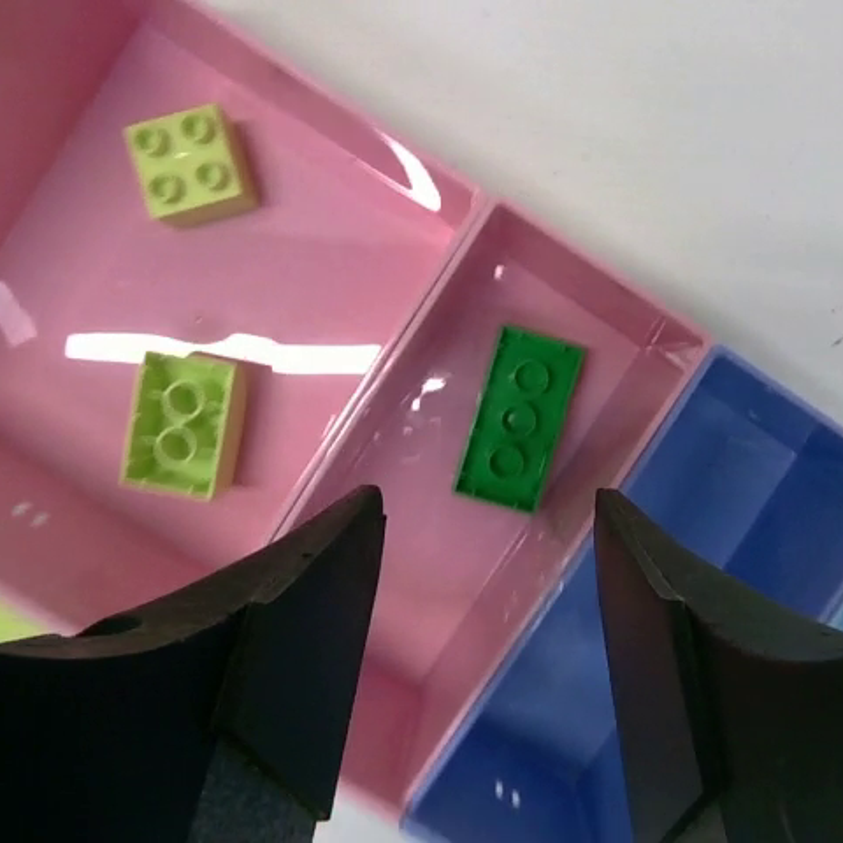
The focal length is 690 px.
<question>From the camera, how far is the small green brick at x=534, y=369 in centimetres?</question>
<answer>25.0 centimeters.</answer>
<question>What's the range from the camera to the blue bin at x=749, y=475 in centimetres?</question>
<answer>26.4 centimeters.</answer>
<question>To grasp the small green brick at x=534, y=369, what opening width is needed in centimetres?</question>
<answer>3.1 centimeters.</answer>
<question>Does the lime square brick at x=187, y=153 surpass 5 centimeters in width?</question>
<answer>Nope.</answer>
